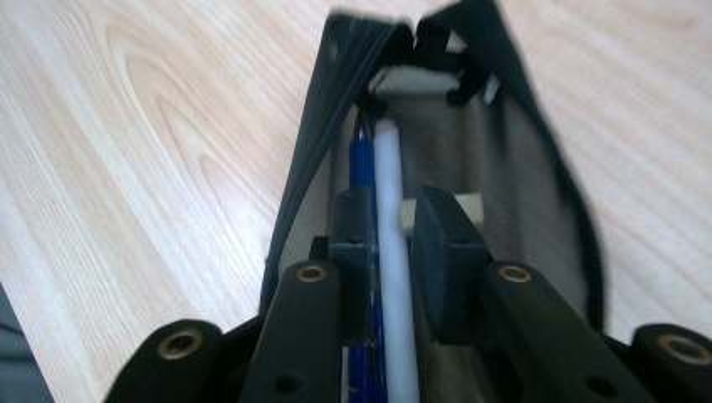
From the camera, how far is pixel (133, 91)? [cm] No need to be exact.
21 centimeters

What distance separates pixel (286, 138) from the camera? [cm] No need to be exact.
19 centimeters

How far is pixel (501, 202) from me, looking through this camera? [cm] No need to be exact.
17 centimeters

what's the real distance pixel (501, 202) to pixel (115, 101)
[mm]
221 millimeters

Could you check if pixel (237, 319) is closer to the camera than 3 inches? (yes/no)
no

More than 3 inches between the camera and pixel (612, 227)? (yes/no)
yes

